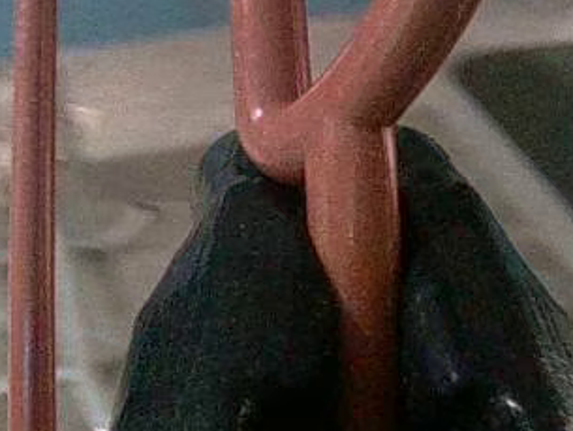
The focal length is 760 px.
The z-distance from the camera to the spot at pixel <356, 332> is 6.6 cm.
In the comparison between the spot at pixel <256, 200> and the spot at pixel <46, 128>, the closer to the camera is the spot at pixel <256, 200>.
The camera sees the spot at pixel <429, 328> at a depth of 6.3 cm.
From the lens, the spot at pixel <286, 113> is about 7.4 cm away.
